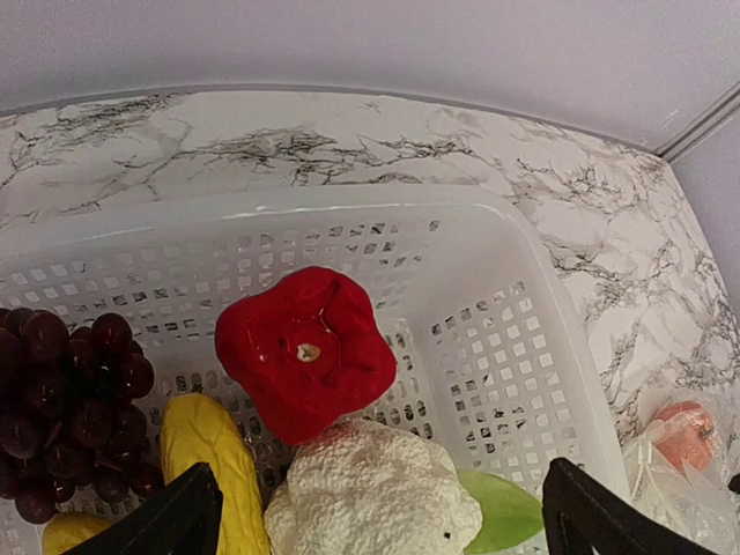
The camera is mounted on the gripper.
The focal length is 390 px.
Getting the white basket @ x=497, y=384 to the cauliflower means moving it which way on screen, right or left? left
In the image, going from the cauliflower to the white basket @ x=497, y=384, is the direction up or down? up
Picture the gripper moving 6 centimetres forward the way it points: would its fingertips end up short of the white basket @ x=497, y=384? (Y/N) Y
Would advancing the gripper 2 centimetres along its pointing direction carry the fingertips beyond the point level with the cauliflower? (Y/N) N
